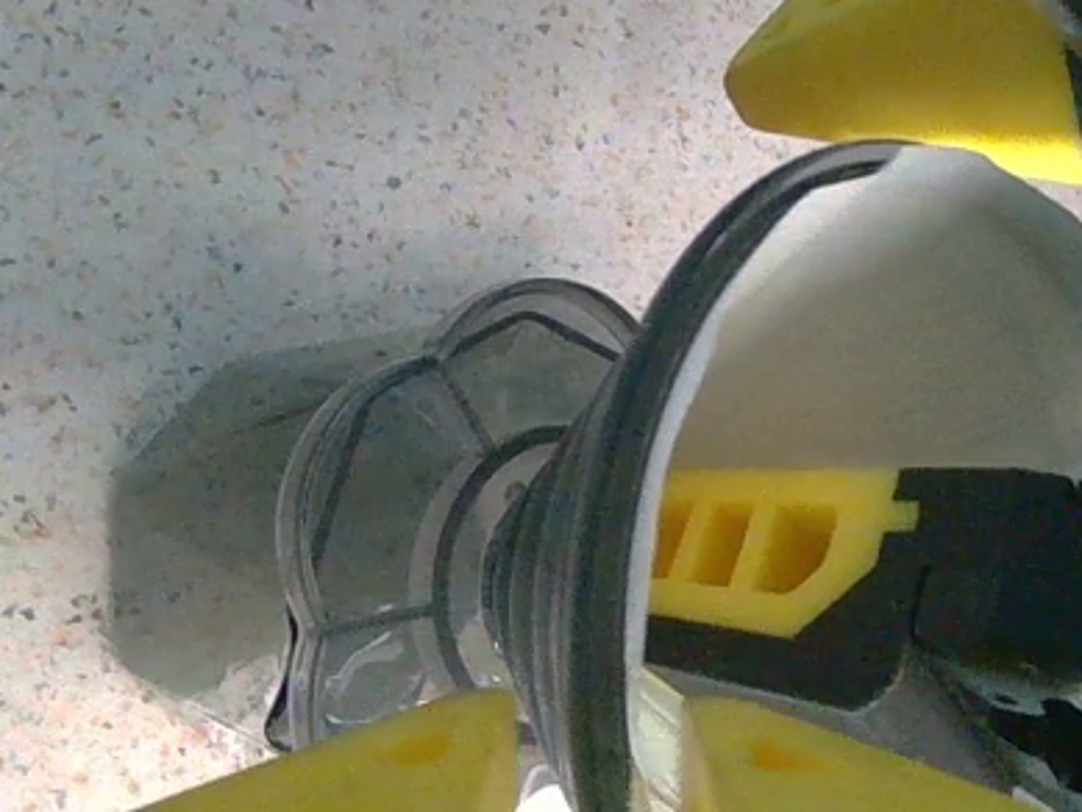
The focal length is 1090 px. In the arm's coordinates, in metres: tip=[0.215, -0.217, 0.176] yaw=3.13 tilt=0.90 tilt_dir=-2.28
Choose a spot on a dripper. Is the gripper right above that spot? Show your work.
Dripper: pixel (596, 524)
Going straight down, the gripper lands at: (596, 752)
Error right in the image ~ -0.002 m
Error up in the image ~ 0.019 m
Image right, in the arm's axes = (cos(yaw), sin(yaw)) = (cos(3.13), sin(3.13)) = (-1.000, 0.012)
Image up, in the arm's axes = (-sin(yaw), cos(yaw)) = (-0.012, -1.000)
Move = error right * image right + error up * image up = -0.002 * (-1.000, 0.012) + 0.019 * (-0.012, -1.000) = (0.002, -0.019) m
New position = tip + move = (0.215, -0.217) + (0.002, -0.019) = (0.217, -0.236) m
Distance to move = sqrt(0.002**2 + (-0.019)**2) = 0.019 m
Lined up (within 0.02 m)? 0.019 < 0.02, so yes
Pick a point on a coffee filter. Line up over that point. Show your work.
Coffee filter: pixel (916, 343)
Going straight down, the gripper lands at: (596, 752)
Error right in the image ~ 0.060 m
Error up in the image ~ 0.043 m
Image right, in the arm's axes = (cos(yaw), sin(yaw)) = (cos(3.13), sin(3.13)) = (-1.000, 0.012)
Image up, in the arm's axes = (-sin(yaw), cos(yaw)) = (-0.012, -1.000)
Move = error right * image right + error up * image up = 0.060 * (-1.000, 0.012) + 0.043 * (-0.012, -1.000) = (-0.061, -0.042) m
New position = tip + move = (0.215, -0.217) + (-0.061, -0.042) = (0.154, -0.259) m
Distance to move = sqrt((-0.061)**2 + (-0.042)**2) = 0.074 m
Lined up to begin with (within 0.02 m)? 0.074 >= 0.02, so no
